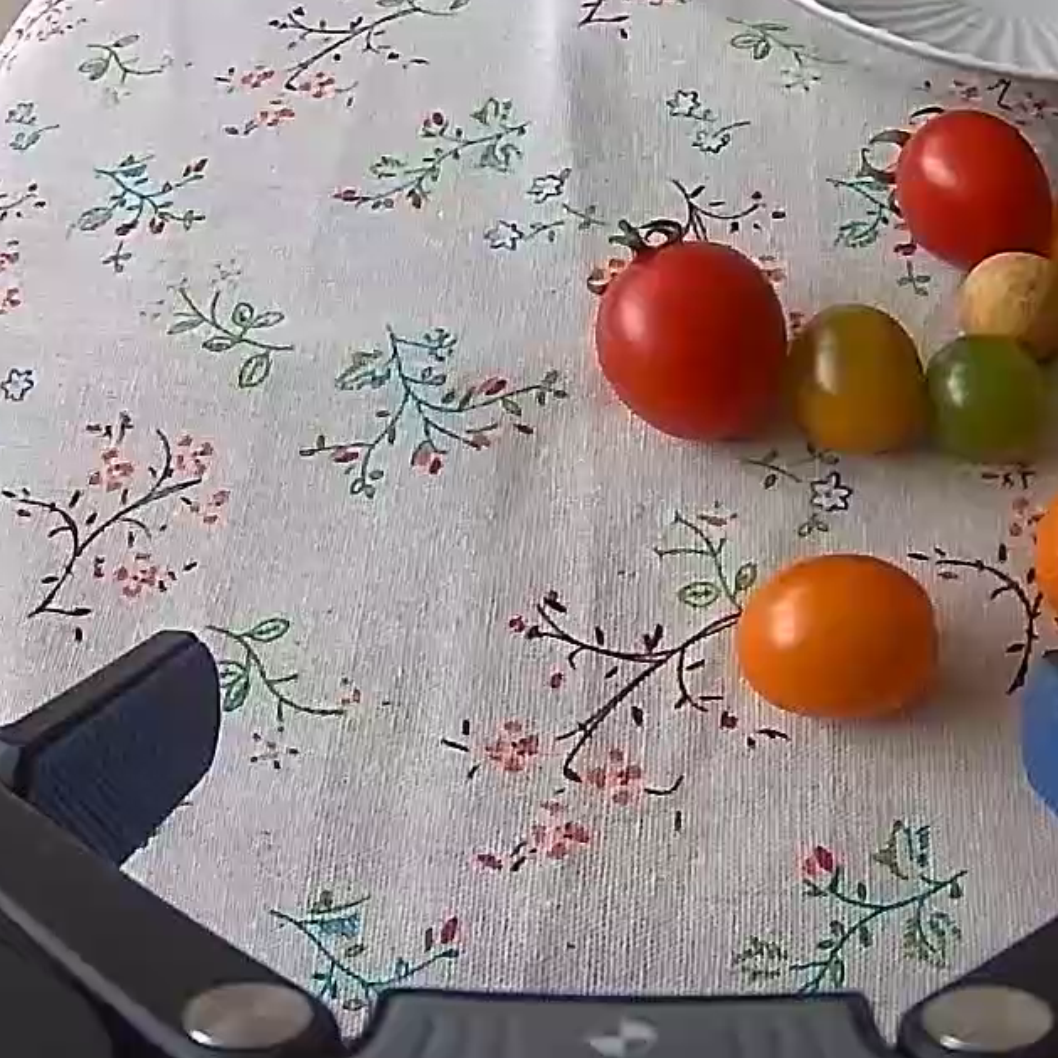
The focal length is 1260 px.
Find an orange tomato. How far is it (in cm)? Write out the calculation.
Pixel: (840, 636)
Edge pixels: (735, 635), (936, 635)
Size in pixels = 936 - 735 = 201 px
Physical size: about 3.5 cm
Depth = focal length * physical size / size in pixels = 1260 * 3.5 / 201 = 21.9 cm
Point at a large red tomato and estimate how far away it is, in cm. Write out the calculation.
Pixel: (690, 332)
Edge pixels: (599, 304), (782, 370)
Size in pixels = sqrt((782 - 599)^2 + (370 - 304)^2) = 195 px
Physical size: about 3.8 cm
Depth = focal length * physical size / size in pixels = 1260 * 3.8 / 195 = 24.6 cm
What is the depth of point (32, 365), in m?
0.28
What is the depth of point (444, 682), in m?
0.23
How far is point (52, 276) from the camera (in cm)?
29.7
